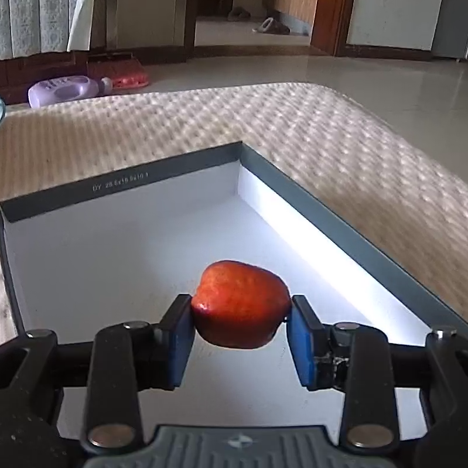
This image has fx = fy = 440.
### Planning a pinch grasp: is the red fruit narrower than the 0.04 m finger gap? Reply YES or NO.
YES

